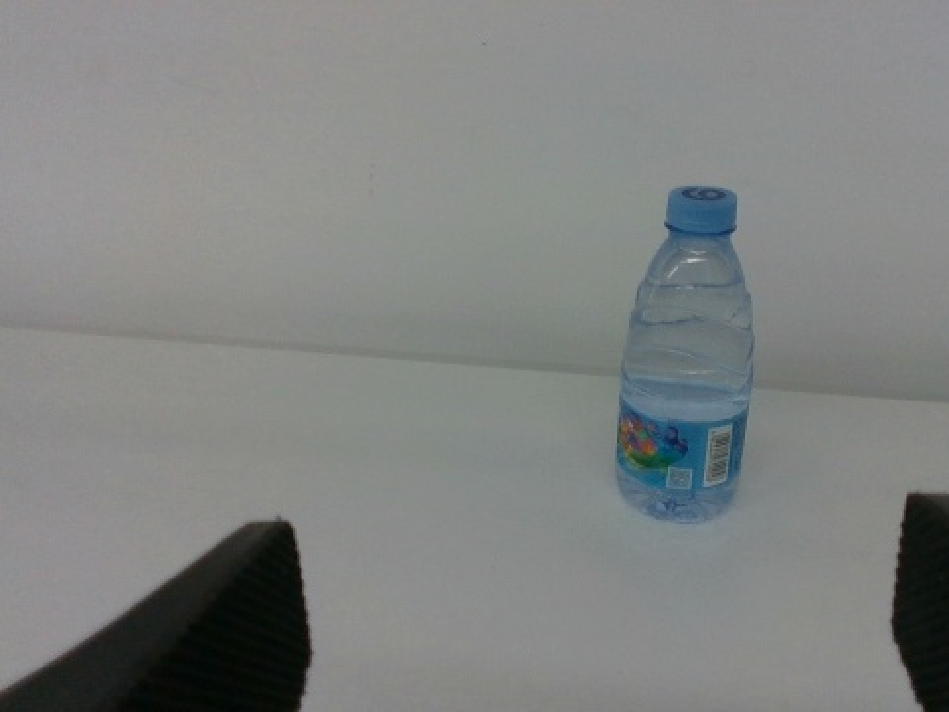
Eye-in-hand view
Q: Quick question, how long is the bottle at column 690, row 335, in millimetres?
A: 173mm
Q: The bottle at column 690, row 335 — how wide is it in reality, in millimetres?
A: 64mm
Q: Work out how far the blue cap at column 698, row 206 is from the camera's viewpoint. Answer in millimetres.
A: 434mm
